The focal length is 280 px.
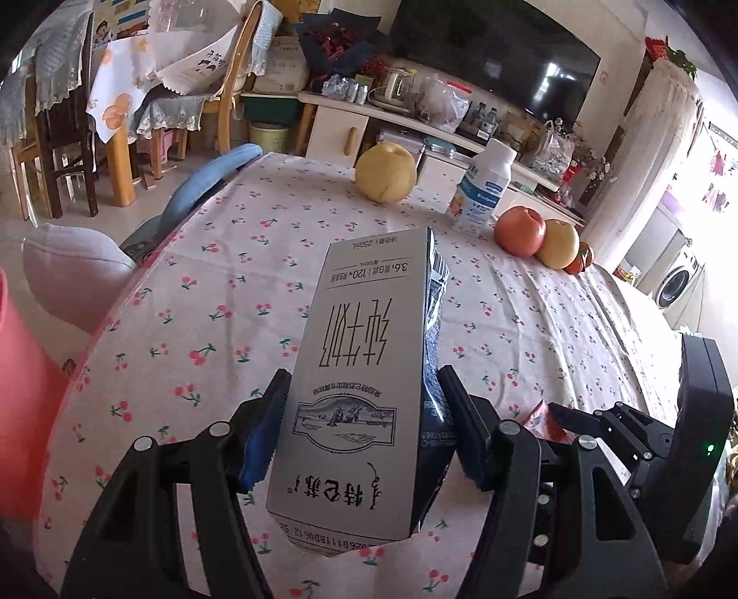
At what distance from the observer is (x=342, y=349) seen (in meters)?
0.10

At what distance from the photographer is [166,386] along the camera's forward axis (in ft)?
0.43

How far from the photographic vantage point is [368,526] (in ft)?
0.21

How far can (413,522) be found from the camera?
0.06 m

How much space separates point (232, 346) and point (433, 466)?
14.0 cm

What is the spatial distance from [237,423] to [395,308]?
0.07 meters

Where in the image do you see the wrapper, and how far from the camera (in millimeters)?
(544, 419), 174 millimeters

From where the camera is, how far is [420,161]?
122.1 centimetres

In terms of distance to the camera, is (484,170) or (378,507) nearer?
(378,507)

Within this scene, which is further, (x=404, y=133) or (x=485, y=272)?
(x=404, y=133)

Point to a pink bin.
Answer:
[23, 415]

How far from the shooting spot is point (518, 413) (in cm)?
18.3

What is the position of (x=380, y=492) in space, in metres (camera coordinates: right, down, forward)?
(0.005, 0.056, 0.069)

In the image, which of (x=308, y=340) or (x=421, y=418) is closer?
(x=421, y=418)

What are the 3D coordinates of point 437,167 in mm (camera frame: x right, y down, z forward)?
(351, -645, 1227)

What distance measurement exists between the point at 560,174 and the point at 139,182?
2.29 m

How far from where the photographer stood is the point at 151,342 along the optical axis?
0.14 meters

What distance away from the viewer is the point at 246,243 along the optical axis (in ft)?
0.76

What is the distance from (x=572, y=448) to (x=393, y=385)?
0.205 ft
